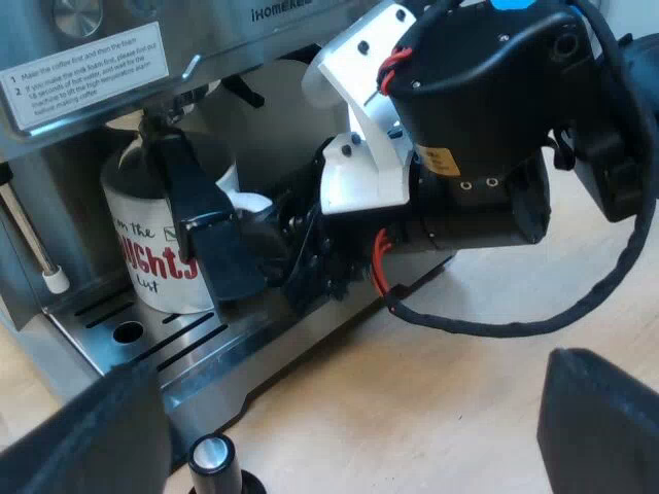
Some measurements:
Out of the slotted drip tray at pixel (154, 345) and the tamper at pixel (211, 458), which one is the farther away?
the slotted drip tray
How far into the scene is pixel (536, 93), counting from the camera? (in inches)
around 9.2 inches
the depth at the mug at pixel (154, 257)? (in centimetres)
around 38.3 centimetres
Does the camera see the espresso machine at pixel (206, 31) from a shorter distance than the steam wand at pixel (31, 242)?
yes
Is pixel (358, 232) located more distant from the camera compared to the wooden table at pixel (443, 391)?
no
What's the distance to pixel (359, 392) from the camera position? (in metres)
around 0.438 metres
